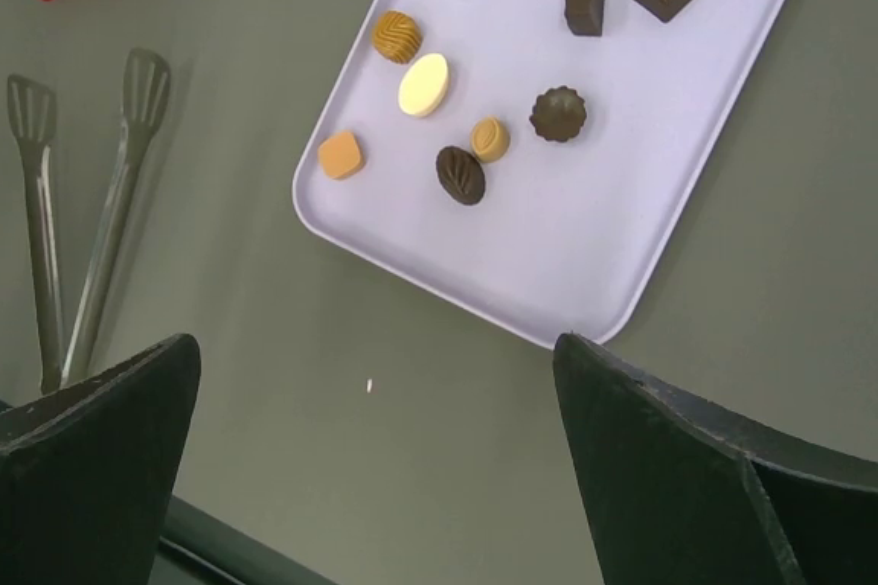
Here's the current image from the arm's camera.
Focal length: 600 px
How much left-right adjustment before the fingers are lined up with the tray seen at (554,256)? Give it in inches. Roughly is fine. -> Right by 4 inches
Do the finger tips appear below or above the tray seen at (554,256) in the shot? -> Below
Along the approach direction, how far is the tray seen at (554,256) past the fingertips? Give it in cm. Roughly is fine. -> 13 centimetres
